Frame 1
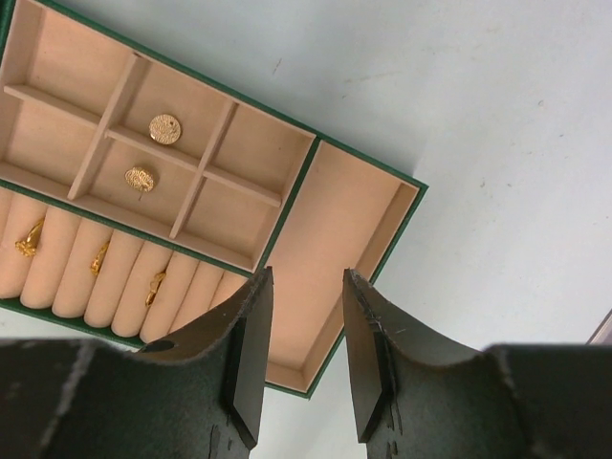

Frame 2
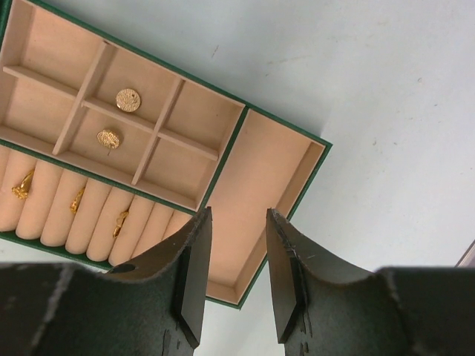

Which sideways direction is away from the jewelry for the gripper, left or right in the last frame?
Right.
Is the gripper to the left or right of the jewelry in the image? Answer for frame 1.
Right.
